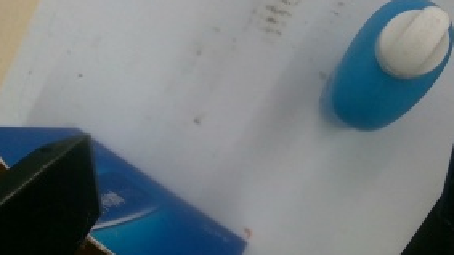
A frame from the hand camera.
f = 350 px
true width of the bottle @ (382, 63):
0.05m
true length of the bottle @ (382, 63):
0.08m
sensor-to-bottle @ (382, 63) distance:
0.18m
